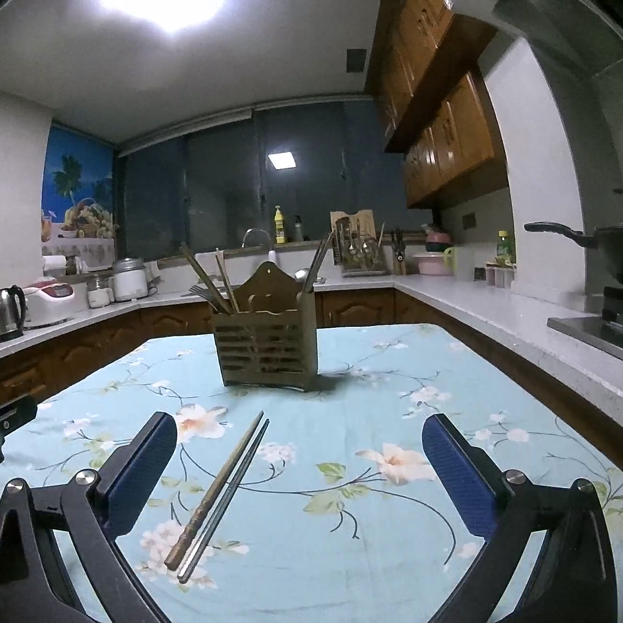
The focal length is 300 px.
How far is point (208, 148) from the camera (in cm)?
201.9
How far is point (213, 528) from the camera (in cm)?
17.7
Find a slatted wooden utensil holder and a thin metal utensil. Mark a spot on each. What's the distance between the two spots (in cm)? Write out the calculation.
Slatted wooden utensil holder: at (268, 342), depth ≈ 41.5 cm
Thin metal utensil: at (201, 541), depth ≈ 16.2 cm
Gap across the image ≈ 13.5 cm
Depth gap = 41.5 − 16.2 = 25.3 cm
Total distance = √(gap across the image² + depth gap²) = √(13.5² + 25.3²) = 28.7 cm
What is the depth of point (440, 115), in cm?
96.1
